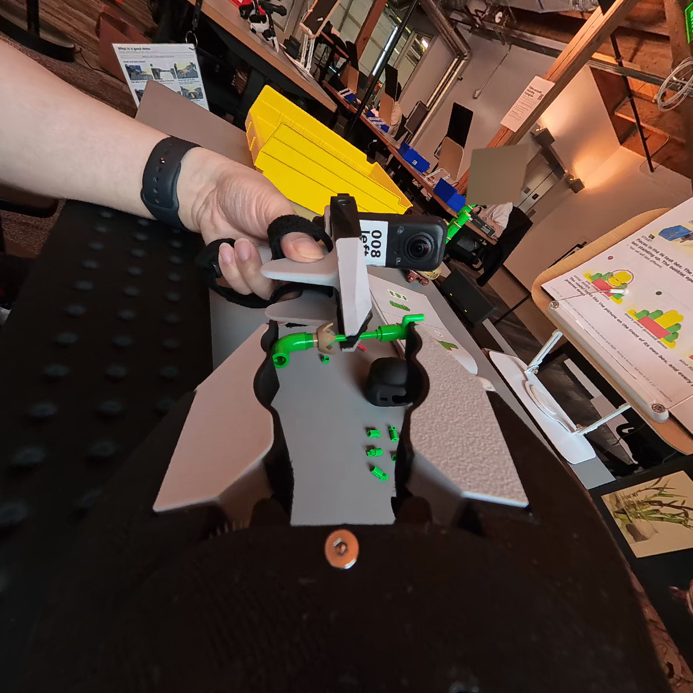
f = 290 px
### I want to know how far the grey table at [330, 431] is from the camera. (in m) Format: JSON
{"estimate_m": 0.238}

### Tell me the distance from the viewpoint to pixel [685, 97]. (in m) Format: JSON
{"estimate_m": 3.199}

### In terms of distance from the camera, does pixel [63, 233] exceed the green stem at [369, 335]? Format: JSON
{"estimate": true}

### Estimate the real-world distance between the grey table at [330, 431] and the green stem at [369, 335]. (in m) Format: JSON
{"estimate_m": 0.130}

